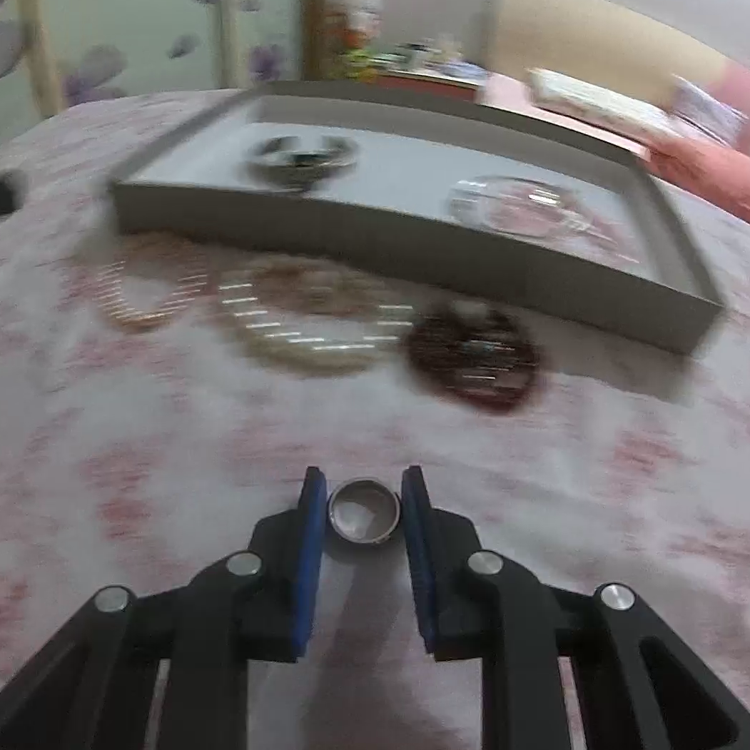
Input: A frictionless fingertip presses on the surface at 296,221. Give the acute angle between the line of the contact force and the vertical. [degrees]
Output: 86
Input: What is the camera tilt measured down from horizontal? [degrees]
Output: 51
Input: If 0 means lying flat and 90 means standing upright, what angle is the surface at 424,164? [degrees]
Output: 1
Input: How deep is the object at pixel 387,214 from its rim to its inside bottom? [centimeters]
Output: 3.2
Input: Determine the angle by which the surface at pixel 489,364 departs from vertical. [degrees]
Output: 73
